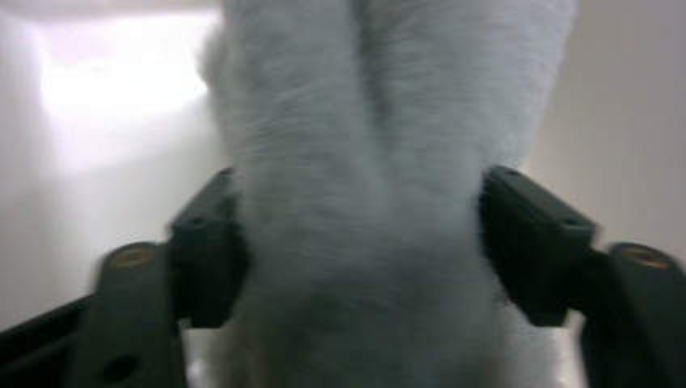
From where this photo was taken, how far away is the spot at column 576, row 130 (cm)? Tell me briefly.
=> In this image, the depth of the spot at column 576, row 130 is roughly 18.4 cm.
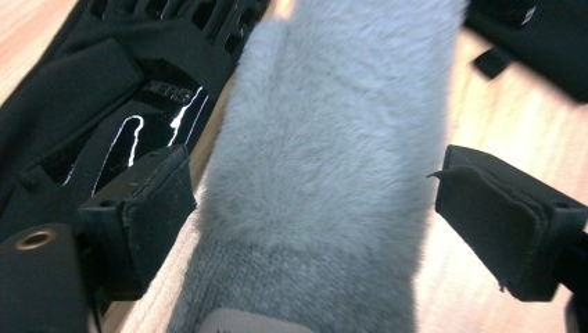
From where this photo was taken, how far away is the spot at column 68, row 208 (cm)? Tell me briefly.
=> In this image, the depth of the spot at column 68, row 208 is roughly 11.5 cm.
